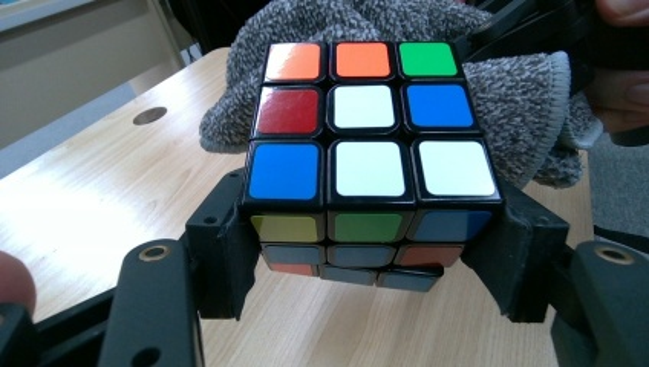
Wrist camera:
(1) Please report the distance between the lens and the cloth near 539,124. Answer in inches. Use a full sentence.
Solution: Relative to the camera, the cloth near 539,124 sits at a depth of 4.9 in.
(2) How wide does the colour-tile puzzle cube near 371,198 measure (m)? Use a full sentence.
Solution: To fit around the colour-tile puzzle cube near 371,198, the fingers should spread 0.061 m.
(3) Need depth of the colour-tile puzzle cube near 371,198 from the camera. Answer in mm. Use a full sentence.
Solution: From the viewpoint of this photo, the colour-tile puzzle cube near 371,198 is 77 mm away.
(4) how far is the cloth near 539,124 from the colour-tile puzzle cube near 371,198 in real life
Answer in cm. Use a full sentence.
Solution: The distance separating the colour-tile puzzle cube near 371,198 and the cloth near 539,124 is roughly 8.9 cm.
